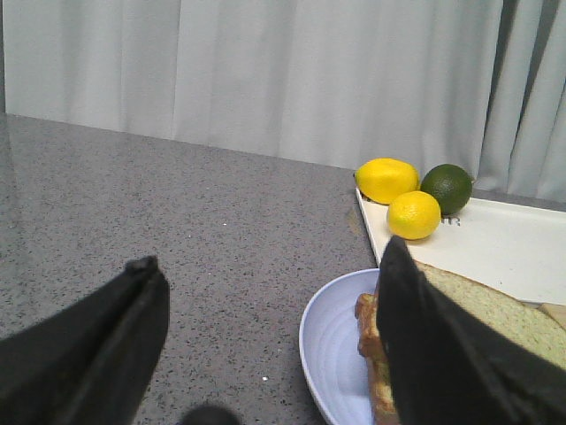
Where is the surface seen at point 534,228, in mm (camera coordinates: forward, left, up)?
(608, -348, -50)

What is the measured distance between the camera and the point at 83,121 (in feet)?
2.457

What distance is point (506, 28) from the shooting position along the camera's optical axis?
0.655 metres

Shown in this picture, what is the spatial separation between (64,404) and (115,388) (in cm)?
1.5

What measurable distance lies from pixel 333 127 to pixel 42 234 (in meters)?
0.466

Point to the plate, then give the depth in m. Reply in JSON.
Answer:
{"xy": [332, 345], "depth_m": 0.331}

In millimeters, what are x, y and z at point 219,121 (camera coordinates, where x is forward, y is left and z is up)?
(735, 108, 120)

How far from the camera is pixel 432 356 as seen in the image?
0.281ft

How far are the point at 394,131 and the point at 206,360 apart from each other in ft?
1.752

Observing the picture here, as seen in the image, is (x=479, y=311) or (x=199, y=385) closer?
(x=199, y=385)

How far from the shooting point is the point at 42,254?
0.397 m

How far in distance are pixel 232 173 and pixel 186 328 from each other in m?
0.344

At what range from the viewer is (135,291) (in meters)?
0.090

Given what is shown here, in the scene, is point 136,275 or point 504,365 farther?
point 136,275

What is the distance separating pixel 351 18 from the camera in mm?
665

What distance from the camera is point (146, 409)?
26.6 cm

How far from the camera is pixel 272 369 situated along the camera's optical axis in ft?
1.018

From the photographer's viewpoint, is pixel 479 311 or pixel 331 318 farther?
pixel 331 318
